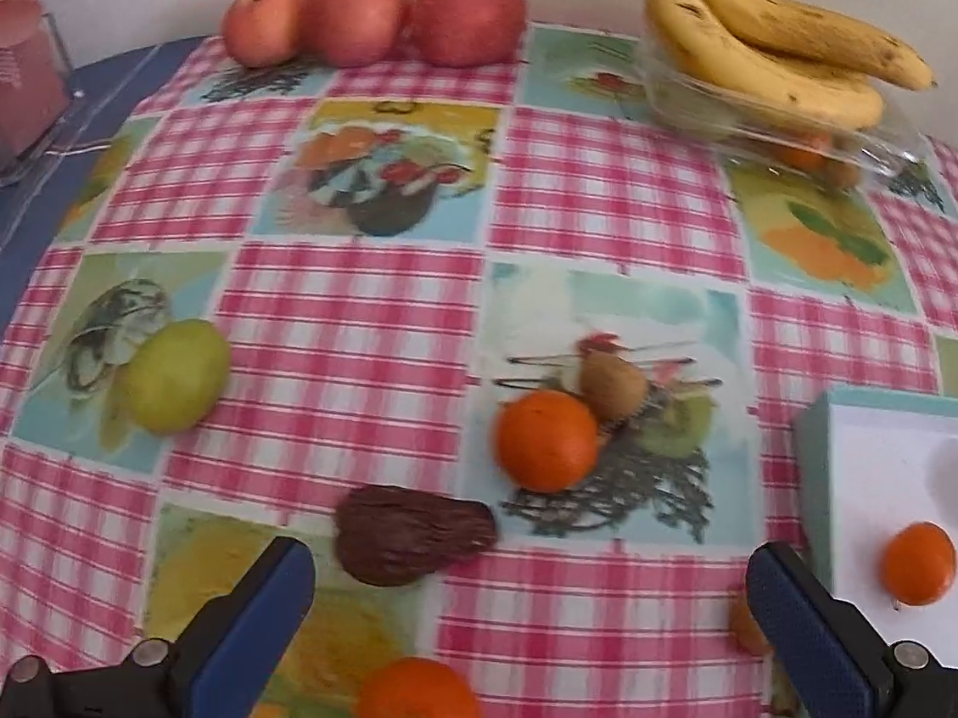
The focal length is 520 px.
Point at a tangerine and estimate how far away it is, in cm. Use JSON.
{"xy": [417, 715], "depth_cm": 12.5}
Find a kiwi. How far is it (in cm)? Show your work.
Pixel: (613, 386)
Opposite edges: (587, 353), (634, 413)
Size in the image = √((634 - 587)² + (413 - 353)²) = 76 px
Actual size ≈ 2.8 cm
Depth = focal length · actual size / size in the image = 520 · 2.8 / 76 = 19.2 cm
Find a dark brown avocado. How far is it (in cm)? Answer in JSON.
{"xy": [411, 535], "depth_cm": 15.3}
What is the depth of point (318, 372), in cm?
19.9
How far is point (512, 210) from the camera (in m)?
0.24
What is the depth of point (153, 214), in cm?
22.8
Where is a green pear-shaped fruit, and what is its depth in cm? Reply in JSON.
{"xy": [176, 375], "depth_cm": 16.2}
